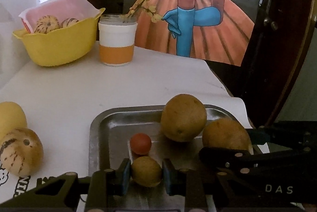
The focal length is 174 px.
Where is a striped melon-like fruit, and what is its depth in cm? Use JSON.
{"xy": [21, 151], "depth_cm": 12.8}
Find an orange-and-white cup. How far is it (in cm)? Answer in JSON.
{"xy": [118, 43], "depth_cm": 32.9}
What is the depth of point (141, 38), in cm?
66.6
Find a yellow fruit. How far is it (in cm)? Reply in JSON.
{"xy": [5, 123], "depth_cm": 14.4}
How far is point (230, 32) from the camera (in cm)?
64.4
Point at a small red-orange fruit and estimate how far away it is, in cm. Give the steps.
Position in the image: (140, 144)
Opposite edges: (129, 144), (151, 144)
Size in pixels = 151 − 129 = 22 px
Real size ≈ 2.3 cm
Distance from the camera = focal length × real size ÷ size in pixels = 174 × 2.3 ÷ 22 = 18.2 cm
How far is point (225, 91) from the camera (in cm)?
34.3
